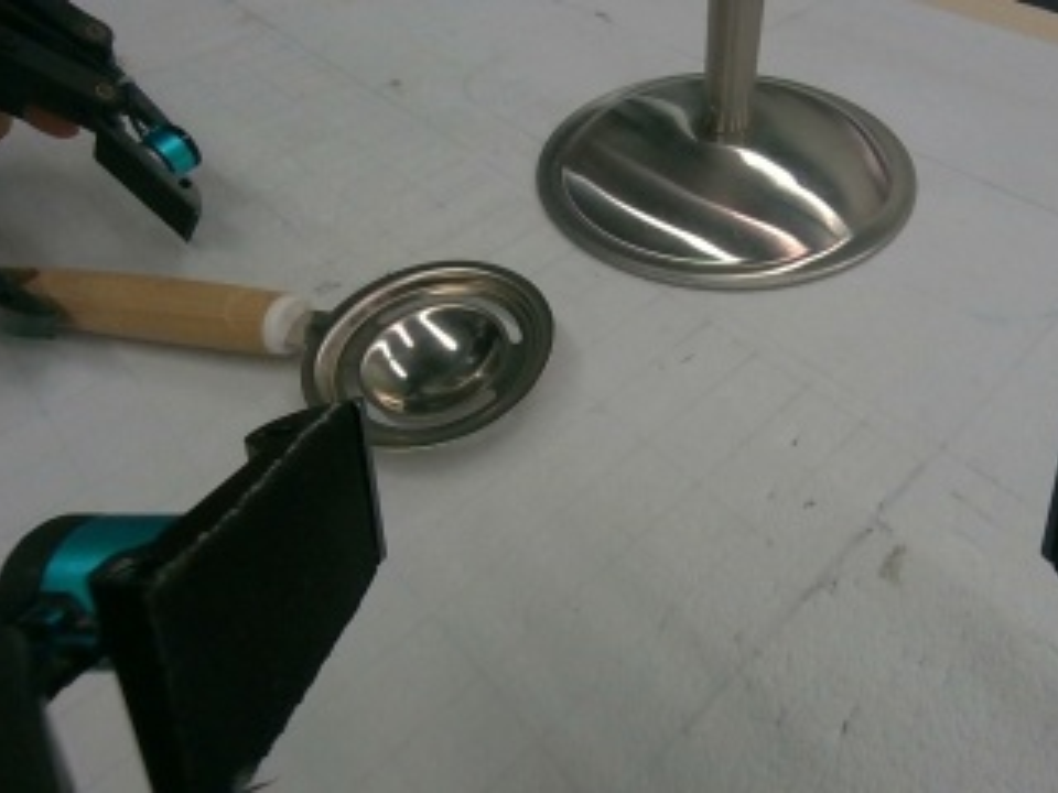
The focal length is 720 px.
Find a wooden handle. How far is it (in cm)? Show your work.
Position in the image: (183, 312)
Edge pixels: (151, 338), (158, 279)
Size in pixels = √((158 − 151)² + (338 − 279)²) = 59 px
Real size ≈ 1.9 cm
Depth = focal length × real size / size in pixels = 720 × 1.9 / 59 = 23.2 cm
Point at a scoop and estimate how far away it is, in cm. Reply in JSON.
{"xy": [428, 348], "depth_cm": 22.1}
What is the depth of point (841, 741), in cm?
15.0
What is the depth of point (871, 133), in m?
0.292
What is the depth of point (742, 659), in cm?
16.2
